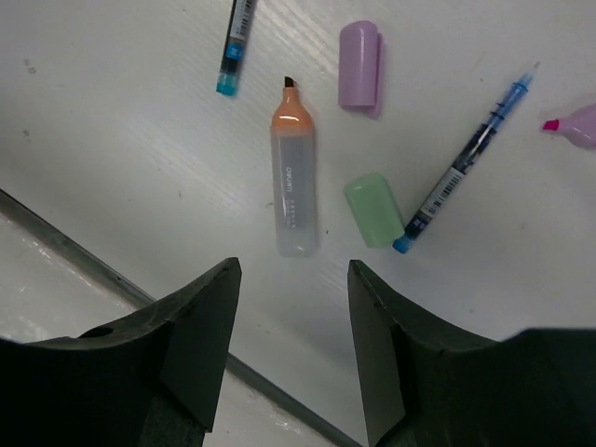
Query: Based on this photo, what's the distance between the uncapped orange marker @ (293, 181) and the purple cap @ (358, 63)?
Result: 7.2 cm.
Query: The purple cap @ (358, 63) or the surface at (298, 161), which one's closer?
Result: The purple cap @ (358, 63).
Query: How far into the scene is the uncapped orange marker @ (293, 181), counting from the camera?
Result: 21.4 cm.
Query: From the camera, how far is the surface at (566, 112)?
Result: 19.4 cm.
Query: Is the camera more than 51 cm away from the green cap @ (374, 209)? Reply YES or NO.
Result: NO.
